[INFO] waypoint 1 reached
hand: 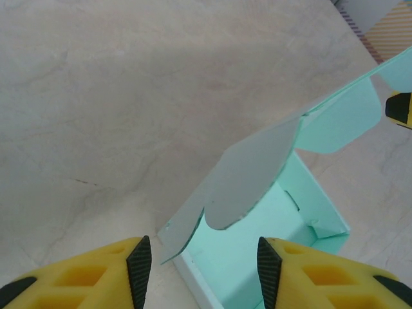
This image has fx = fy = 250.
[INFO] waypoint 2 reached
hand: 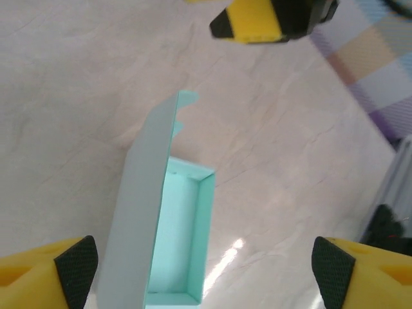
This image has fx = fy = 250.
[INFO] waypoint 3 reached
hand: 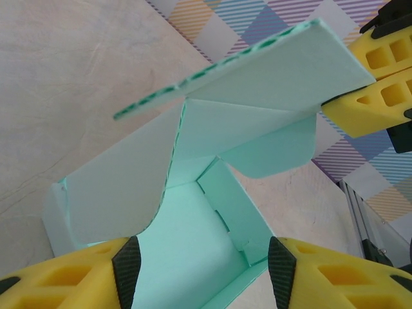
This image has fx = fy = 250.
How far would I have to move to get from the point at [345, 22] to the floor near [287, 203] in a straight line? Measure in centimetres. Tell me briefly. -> They're about 42.1 centimetres apart.
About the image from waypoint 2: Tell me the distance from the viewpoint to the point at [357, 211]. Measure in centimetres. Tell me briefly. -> Close to 46.1 centimetres.
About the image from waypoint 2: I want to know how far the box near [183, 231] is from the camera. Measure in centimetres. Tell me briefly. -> Estimated at 31.4 centimetres.
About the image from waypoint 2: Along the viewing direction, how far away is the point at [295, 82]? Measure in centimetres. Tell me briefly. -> Roughly 48.0 centimetres.
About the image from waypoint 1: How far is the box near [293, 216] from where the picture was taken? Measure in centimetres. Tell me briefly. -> Somewhere near 27.2 centimetres.
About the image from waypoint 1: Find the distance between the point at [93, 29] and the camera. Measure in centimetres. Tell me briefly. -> 28.0 centimetres or so.
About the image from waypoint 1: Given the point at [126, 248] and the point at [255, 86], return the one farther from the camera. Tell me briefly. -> The point at [255, 86] sits farther back.
